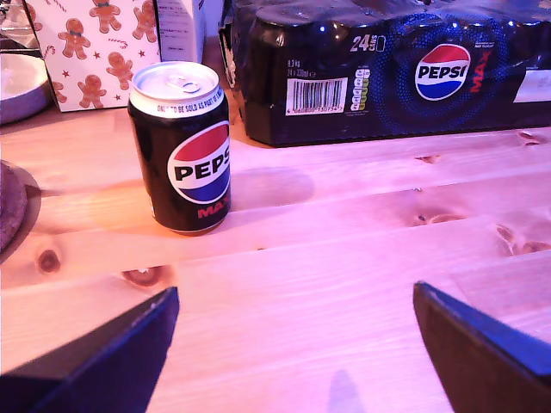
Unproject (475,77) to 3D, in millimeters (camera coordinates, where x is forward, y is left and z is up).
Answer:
(404, -201, 138)

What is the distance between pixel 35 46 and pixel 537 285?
0.566 meters

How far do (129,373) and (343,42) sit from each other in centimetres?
32.9

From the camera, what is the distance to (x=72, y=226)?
11.95 inches

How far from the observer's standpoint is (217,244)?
30.0cm

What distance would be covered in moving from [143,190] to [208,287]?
12.2 cm

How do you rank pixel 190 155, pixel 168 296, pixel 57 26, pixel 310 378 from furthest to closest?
1. pixel 57 26
2. pixel 190 155
3. pixel 310 378
4. pixel 168 296

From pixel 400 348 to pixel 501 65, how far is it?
1.055ft

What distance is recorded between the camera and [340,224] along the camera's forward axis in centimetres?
32.5

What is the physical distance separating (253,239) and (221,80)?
285mm

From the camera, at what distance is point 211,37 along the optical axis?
1.904 ft

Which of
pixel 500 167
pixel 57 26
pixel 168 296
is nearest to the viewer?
pixel 168 296

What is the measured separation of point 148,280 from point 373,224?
183 mm

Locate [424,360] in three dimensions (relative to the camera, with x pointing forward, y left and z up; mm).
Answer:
(241, -88, -92)

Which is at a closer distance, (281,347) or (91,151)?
(281,347)

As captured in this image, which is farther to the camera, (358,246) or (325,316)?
(358,246)

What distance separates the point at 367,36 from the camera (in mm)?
353

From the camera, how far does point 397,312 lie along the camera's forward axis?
265 millimetres

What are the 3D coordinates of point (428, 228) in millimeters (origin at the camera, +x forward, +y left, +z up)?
(330, -124, -14)

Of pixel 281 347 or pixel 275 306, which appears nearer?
pixel 281 347

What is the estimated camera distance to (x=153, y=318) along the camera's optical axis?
4.39 inches

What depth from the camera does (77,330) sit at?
9.49 inches

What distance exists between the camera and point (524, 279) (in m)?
0.295
